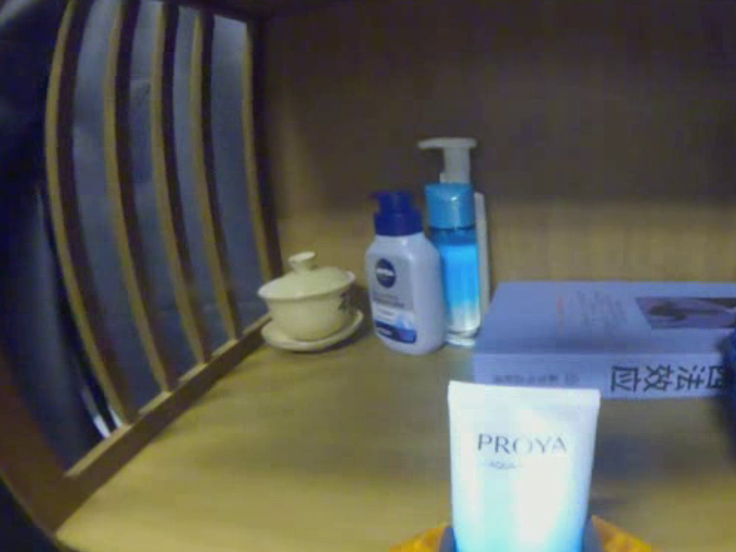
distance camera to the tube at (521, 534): 102 mm.
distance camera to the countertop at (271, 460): 267 mm.
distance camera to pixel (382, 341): 407 mm.
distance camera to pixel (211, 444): 294 mm.
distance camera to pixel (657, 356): 251 mm.
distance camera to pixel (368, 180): 460 mm.
